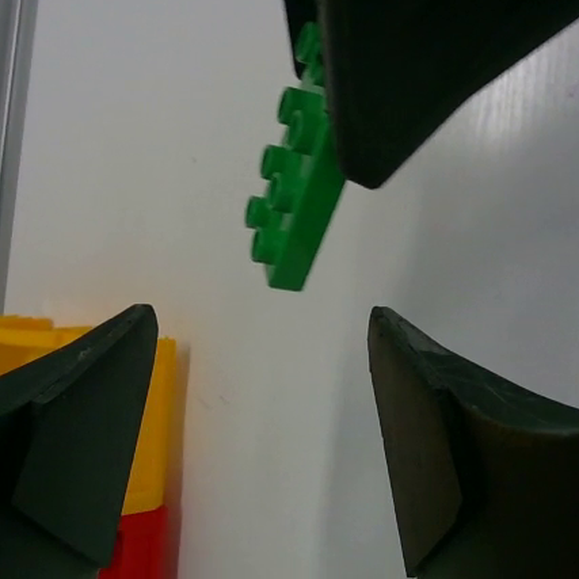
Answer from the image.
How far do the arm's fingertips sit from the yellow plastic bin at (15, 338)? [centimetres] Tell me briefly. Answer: Around 28.0 cm to the yellow plastic bin at (15, 338).
